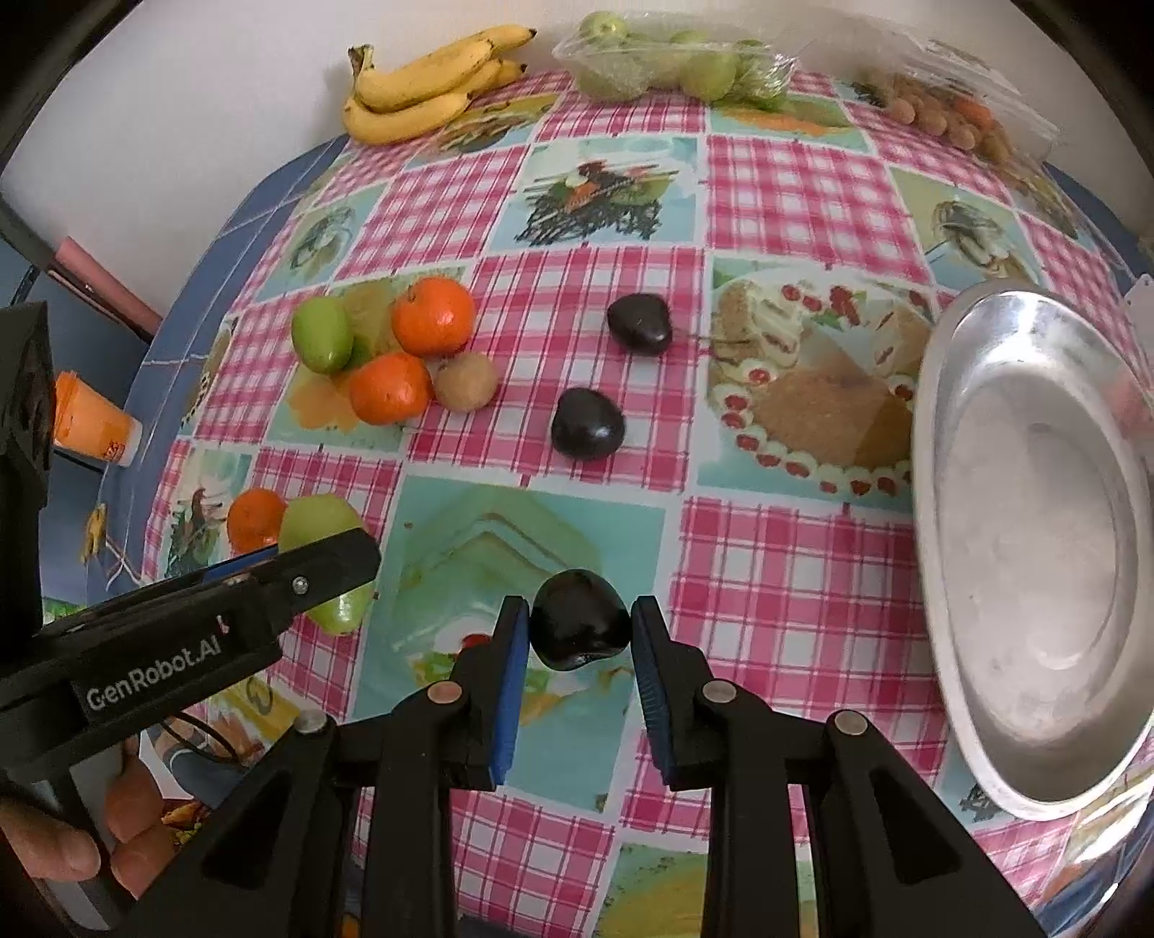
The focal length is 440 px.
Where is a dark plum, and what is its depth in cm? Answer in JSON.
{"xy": [580, 616], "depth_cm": 11.2}
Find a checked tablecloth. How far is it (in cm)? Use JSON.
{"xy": [793, 180], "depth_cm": 18.4}
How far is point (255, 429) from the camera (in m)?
0.230
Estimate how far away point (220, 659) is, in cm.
6.4
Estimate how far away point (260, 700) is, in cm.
17.4
